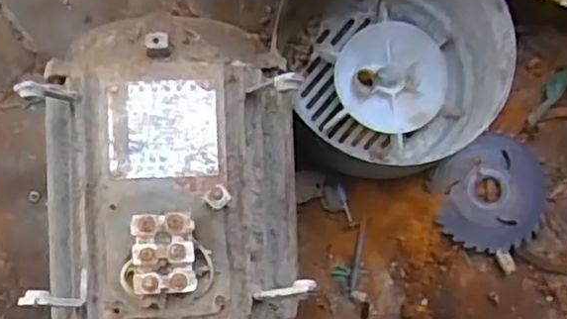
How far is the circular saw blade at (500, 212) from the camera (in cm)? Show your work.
Edges: (489, 132), (489, 253)
Physical span ≈ 9.9 cm
Apparent span = 253 − 132 = 121 px
Focal length ≈ 640 px
Distance from the camera = focal length × physical span / apparent span = 640 × 9.9 / 121 = 52.4 cm
